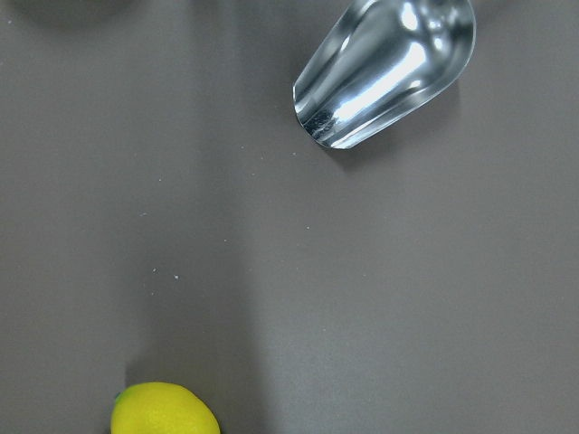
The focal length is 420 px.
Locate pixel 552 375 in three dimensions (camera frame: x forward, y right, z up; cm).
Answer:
(34.8, 21.9, -13.4)

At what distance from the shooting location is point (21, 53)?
35.9cm

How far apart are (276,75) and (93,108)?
0.520ft

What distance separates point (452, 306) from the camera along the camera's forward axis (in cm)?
35.0

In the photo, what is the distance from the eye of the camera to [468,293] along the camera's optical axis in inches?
13.77

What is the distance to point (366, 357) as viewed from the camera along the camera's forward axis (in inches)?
13.85

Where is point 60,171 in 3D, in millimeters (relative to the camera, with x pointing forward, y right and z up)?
(358, -197, 38)

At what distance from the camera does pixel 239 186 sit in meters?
0.354

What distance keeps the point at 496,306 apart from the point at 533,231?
0.227 feet

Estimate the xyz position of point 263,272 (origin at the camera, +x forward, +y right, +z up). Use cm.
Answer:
(35.4, -2.3, -4.8)

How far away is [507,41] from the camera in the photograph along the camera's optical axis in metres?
0.349

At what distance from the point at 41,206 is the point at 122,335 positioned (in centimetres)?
13.1

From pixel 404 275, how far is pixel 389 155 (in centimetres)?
10.1

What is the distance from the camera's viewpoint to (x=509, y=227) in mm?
349

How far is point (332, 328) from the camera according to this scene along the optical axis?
1.156 ft

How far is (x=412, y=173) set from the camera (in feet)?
1.149

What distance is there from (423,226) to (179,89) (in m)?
0.236

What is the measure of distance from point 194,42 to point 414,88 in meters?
0.187
